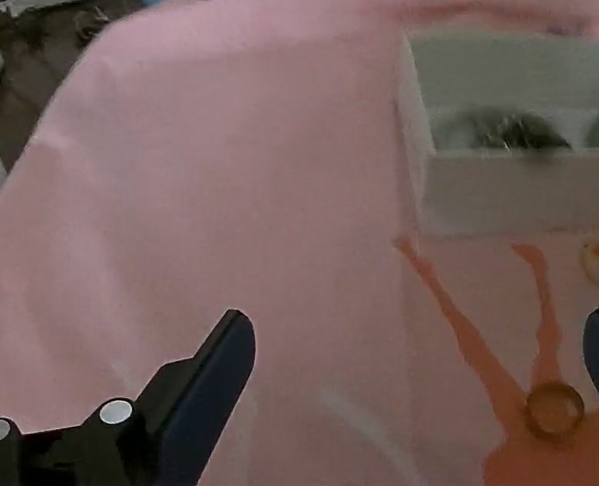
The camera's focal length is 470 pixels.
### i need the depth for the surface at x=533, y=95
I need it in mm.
229mm.

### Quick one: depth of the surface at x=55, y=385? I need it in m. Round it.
0.17m.

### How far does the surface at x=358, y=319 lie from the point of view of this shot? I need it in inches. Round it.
7in.

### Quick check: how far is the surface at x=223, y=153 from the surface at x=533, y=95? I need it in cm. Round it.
17cm.

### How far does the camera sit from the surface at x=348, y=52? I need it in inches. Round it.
11in.

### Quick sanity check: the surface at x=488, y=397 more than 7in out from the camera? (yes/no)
No.

